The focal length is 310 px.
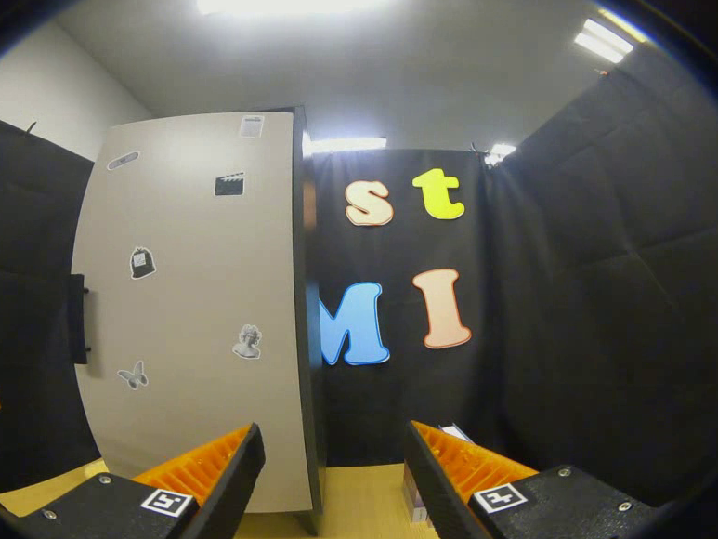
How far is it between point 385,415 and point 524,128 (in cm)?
300.6

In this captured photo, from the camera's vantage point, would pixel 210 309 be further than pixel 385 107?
No

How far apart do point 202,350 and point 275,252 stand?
0.603 feet

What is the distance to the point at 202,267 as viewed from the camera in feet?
1.199

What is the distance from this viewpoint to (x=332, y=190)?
3.940ft

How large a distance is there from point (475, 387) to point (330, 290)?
2.076ft

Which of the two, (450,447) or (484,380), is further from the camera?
(484,380)

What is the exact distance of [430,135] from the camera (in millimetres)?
2609

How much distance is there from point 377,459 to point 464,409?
35.4 centimetres

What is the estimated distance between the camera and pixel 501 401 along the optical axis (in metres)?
0.841

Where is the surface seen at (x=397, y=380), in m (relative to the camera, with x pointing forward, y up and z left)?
(0.904, -0.406, -0.131)

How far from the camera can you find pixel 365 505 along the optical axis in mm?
478

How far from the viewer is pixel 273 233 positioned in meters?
0.404

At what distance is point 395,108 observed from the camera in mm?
2260

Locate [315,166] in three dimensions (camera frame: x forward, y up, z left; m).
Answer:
(1.262, 0.528, 0.186)

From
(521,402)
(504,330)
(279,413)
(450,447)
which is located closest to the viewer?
(450,447)

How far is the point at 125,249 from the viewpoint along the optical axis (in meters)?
0.334
